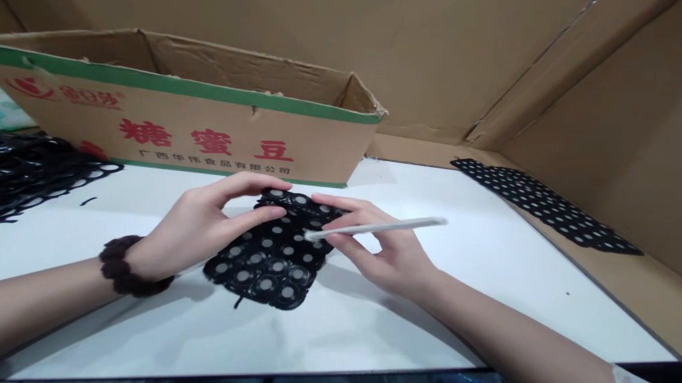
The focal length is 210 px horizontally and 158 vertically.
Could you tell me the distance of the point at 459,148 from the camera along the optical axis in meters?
0.636

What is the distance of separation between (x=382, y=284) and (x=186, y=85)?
299mm

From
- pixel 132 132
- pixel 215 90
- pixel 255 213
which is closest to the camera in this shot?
pixel 255 213

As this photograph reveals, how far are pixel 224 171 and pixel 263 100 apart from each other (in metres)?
0.154

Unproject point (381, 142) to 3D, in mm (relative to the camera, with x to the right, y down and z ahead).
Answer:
(101, -167, 544)

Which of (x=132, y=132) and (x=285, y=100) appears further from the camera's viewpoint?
(x=132, y=132)

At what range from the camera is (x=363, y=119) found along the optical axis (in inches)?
9.49

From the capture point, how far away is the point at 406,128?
1.983 feet

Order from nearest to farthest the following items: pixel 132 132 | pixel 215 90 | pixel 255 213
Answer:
pixel 255 213
pixel 215 90
pixel 132 132

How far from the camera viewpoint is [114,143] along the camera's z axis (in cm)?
25.2

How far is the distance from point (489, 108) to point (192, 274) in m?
0.747

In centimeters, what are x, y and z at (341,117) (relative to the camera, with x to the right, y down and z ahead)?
(0.0, -11.1, 23.4)

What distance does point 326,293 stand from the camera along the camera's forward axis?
0.209m

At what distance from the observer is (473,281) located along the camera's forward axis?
26.8cm

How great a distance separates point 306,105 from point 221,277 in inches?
9.62

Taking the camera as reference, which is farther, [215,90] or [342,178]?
[342,178]

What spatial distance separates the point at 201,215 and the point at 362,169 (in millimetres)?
329

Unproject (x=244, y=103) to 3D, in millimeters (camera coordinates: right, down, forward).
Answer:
(-102, -124, 212)

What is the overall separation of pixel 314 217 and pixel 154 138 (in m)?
0.251

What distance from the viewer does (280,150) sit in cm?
27.0

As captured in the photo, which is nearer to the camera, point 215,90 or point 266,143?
point 215,90

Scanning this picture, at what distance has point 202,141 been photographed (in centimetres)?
25.1

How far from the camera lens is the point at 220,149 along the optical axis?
0.265 metres
